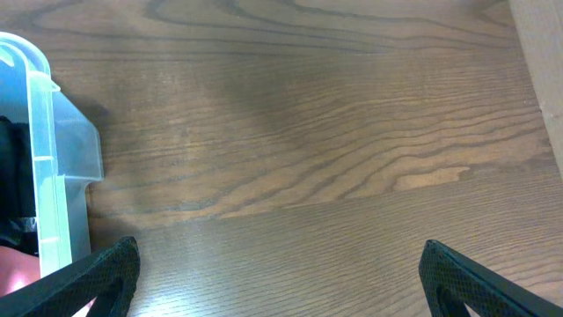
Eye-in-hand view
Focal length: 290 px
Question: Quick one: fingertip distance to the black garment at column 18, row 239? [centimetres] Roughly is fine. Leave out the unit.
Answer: 31

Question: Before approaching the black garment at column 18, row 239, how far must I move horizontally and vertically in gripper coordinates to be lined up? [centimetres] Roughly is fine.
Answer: left 25, then down 11

